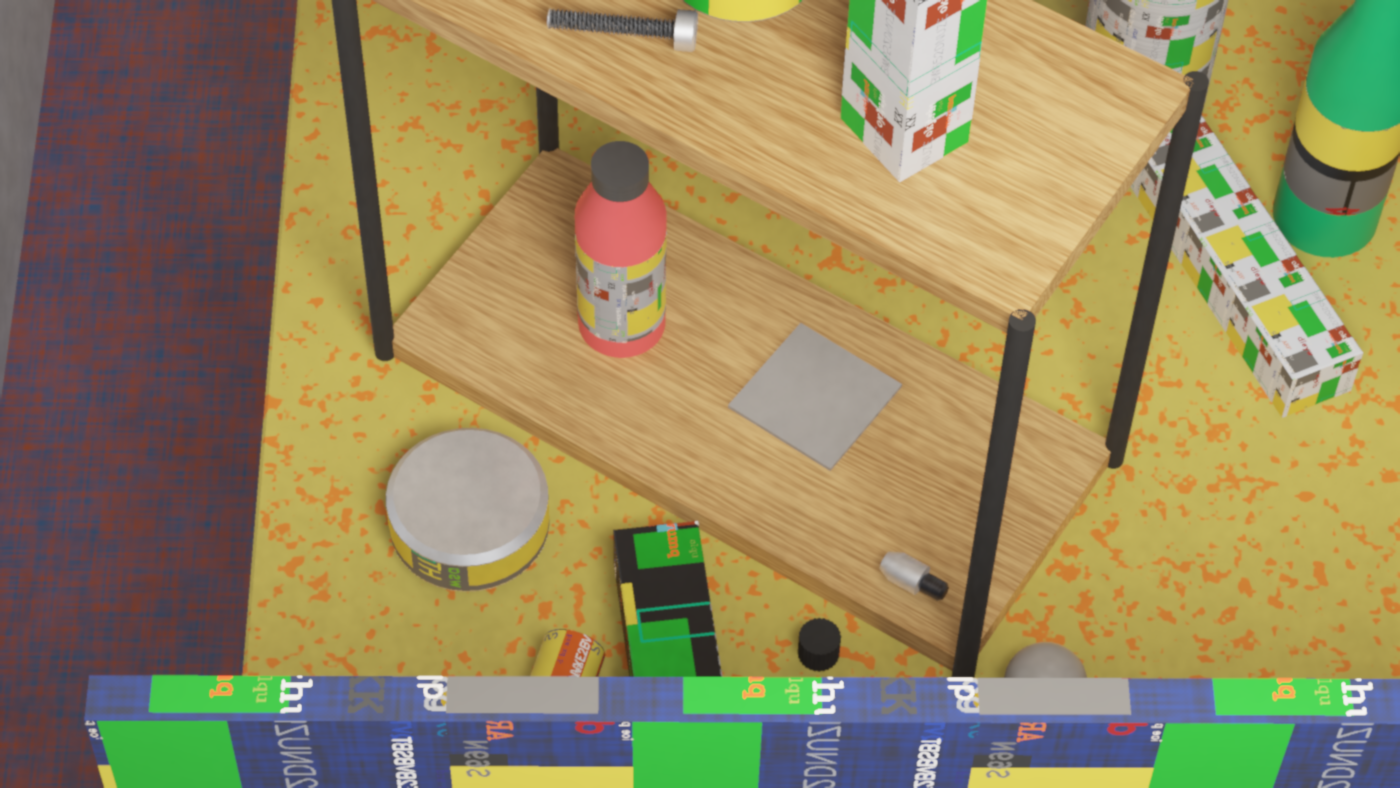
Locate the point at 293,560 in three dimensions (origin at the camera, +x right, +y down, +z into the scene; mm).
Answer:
(-215, 88, 1744)

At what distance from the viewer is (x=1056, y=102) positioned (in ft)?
4.943

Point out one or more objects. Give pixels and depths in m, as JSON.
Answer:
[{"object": "can", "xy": [468, 509], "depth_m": 1.722}, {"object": "plug", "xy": [912, 575], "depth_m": 1.708}]

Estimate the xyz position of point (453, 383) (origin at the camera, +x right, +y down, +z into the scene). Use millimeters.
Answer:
(-134, -6, 1798)

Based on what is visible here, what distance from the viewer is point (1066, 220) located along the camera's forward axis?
1470 mm

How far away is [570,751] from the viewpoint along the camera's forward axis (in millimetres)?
1316

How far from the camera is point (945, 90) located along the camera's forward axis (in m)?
1.444

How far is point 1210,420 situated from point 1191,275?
0.310 ft

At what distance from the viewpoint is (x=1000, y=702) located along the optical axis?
1.302m

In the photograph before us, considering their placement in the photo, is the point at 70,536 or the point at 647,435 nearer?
the point at 647,435

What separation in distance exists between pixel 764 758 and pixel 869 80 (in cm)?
31.7

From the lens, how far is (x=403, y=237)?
1.861 metres

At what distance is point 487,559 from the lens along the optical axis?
1.709m

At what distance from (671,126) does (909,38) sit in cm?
14.3

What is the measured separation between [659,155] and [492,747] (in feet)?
2.128

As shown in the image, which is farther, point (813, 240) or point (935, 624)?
point (813, 240)

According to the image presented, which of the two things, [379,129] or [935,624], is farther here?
[379,129]

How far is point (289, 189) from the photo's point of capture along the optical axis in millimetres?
1879
